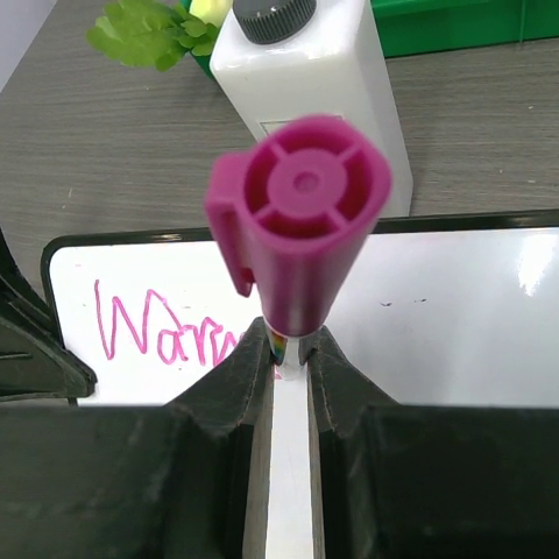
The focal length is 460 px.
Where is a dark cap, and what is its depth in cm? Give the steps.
Position in the image: (268, 22)
Opposite edges: (238, 22), (308, 22)
Span in pixels = 308 - 238 = 70 px
Physical span ~ 3.1 cm
Distance from the camera = focal length * physical span / span in pixels = 460 * 3.1 / 70 = 20.4 cm
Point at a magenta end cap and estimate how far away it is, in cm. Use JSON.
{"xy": [294, 204], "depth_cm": 5.2}
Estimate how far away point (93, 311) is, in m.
0.230
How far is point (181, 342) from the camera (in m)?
0.214
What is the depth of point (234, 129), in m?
0.429
